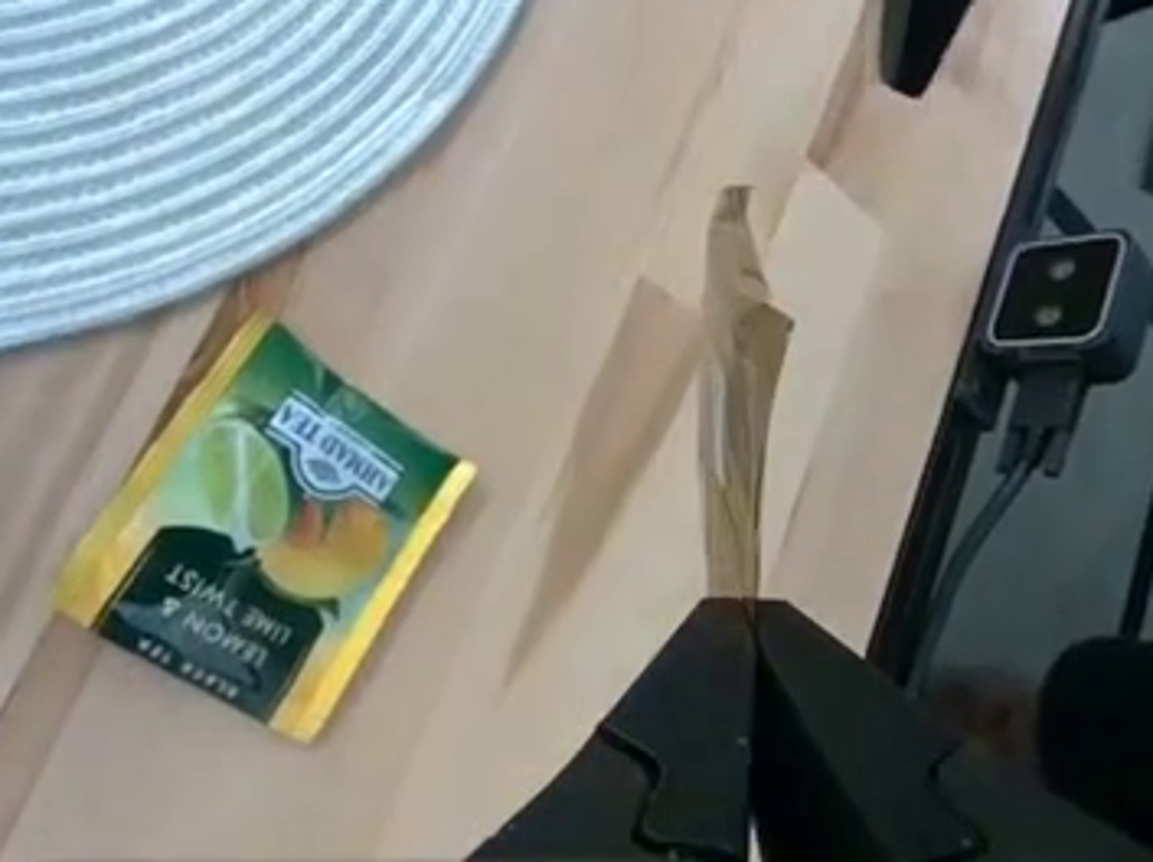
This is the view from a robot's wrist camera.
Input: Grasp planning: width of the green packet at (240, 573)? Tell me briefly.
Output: Width-wise, the green packet at (240, 573) comes in at 6.4 cm.
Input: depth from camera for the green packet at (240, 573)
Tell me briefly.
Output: Relative to the camera, the green packet at (240, 573) sits at a depth of 23.1 cm.
